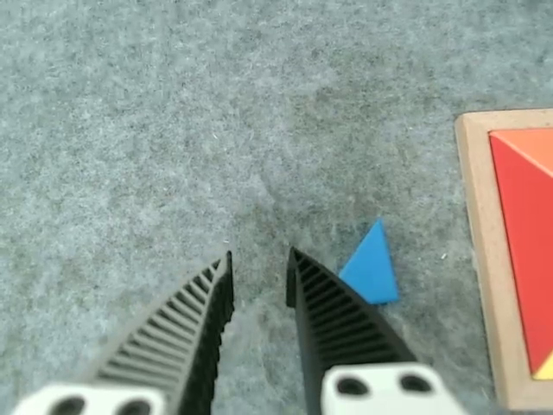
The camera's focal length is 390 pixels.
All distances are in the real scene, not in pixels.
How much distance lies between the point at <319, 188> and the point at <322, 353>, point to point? 11 cm
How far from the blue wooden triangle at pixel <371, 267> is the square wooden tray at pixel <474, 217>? 5 cm
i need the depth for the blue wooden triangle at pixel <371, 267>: 16 cm
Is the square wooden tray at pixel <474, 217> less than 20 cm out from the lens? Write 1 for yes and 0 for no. 1
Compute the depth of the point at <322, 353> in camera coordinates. 8 cm
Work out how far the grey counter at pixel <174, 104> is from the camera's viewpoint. 21 cm
